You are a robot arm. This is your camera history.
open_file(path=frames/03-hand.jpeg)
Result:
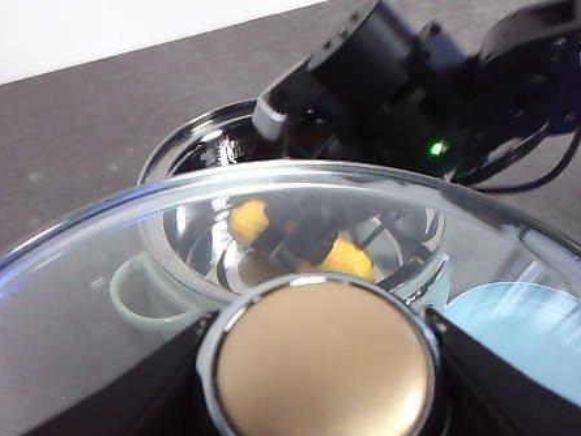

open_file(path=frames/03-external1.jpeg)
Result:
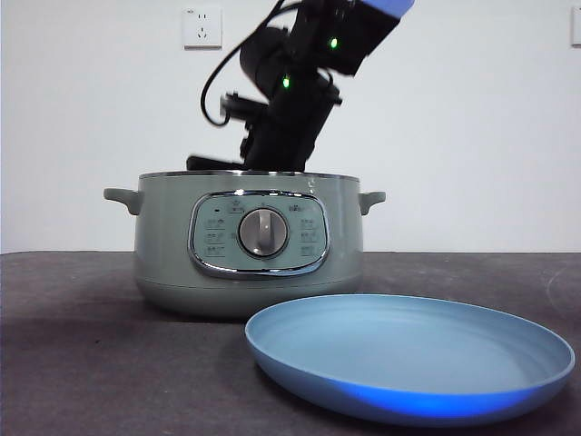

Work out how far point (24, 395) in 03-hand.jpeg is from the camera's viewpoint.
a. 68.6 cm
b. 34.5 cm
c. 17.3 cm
c
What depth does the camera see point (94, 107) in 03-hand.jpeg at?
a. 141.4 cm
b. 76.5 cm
b
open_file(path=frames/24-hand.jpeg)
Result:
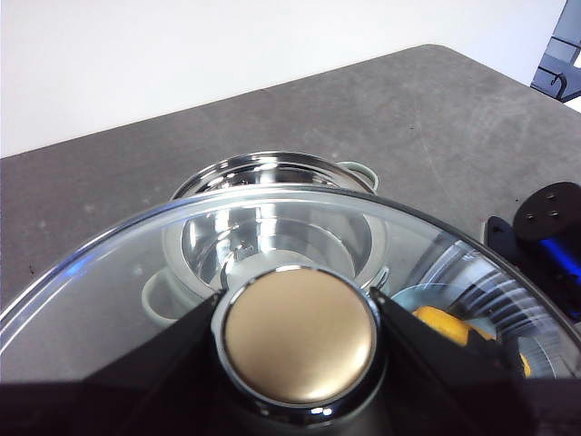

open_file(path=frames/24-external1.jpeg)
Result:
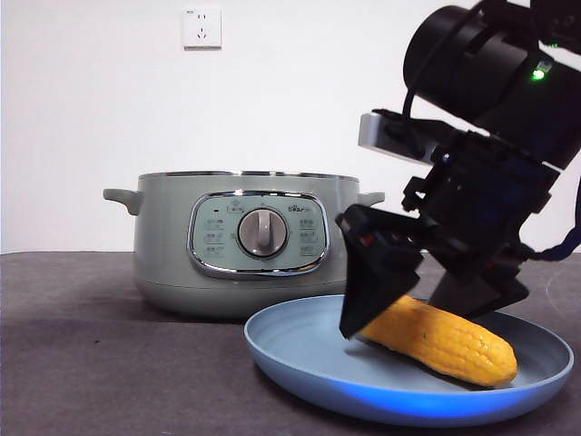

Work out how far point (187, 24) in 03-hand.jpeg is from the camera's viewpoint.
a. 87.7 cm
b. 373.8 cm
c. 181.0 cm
a
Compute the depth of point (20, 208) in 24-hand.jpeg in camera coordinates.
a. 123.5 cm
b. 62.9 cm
b
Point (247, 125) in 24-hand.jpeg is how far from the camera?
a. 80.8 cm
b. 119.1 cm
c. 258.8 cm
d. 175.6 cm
a
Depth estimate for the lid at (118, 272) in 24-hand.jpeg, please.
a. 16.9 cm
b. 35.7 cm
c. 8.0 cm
a
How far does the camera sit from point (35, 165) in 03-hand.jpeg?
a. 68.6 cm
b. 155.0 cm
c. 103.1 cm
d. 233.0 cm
a
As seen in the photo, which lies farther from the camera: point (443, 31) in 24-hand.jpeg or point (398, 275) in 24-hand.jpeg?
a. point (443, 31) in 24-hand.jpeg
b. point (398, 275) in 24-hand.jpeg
a
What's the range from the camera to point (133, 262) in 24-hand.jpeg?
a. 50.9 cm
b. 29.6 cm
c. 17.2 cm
c
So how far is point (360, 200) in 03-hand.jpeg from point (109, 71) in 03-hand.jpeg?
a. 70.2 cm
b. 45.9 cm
a
